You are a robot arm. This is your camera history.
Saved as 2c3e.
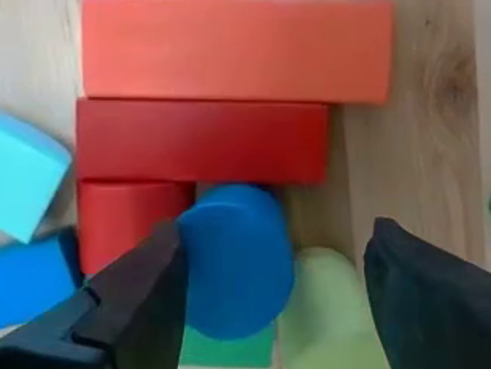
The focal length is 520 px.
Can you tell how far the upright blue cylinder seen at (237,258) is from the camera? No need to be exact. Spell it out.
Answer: Eleven centimetres
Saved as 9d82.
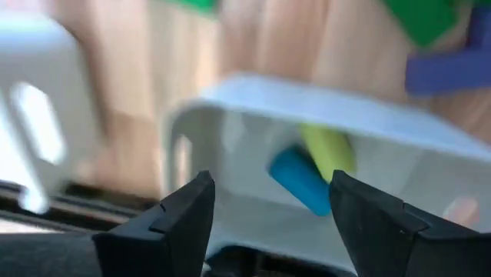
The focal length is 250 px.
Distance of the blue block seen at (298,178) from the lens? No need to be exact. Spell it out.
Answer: Twenty-one centimetres
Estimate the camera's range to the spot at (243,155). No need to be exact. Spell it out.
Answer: Twenty-four centimetres
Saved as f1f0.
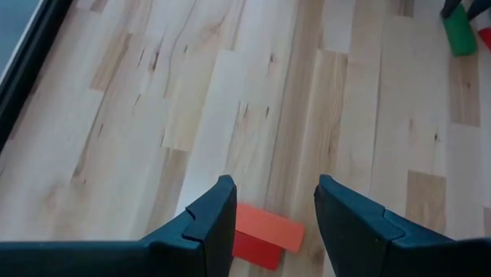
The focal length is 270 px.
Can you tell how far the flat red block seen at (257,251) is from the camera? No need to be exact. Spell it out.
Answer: Twenty-seven centimetres
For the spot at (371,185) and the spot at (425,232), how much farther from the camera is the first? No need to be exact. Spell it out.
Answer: Twenty-five centimetres
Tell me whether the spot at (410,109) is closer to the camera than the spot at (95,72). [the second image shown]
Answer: Yes
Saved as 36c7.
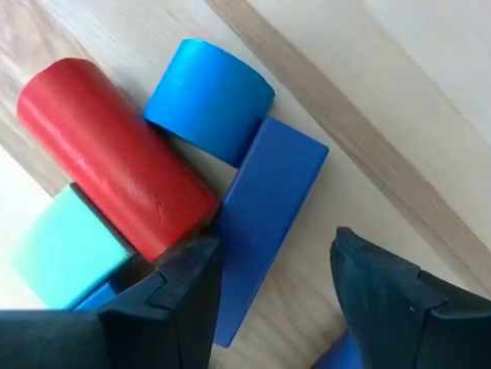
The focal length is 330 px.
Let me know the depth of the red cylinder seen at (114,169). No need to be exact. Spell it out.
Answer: Nine centimetres
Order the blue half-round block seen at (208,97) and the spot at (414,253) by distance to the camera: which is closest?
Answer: The blue half-round block seen at (208,97)
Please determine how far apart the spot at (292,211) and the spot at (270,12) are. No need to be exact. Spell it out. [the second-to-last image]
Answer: Twenty-seven centimetres
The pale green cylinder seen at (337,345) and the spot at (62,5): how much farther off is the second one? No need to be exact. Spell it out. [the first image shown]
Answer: Four centimetres
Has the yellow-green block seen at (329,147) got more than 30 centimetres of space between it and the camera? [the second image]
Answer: No
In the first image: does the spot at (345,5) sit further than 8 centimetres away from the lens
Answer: Yes
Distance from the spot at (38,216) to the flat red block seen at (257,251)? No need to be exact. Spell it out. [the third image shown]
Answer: Twenty-five centimetres
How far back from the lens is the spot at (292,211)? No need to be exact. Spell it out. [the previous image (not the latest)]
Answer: Thirty centimetres
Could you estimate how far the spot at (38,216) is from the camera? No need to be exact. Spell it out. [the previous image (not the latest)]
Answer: Thirty centimetres
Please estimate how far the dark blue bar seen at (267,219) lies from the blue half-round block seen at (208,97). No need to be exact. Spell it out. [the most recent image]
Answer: Four centimetres
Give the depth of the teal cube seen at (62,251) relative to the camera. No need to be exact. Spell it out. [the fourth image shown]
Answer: Ten centimetres
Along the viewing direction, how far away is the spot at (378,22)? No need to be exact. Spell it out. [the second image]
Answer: Seventeen centimetres
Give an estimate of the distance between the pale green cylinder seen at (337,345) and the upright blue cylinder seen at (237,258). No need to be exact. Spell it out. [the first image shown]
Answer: Three centimetres
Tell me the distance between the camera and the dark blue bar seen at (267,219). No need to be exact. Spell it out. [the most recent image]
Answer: Ten centimetres
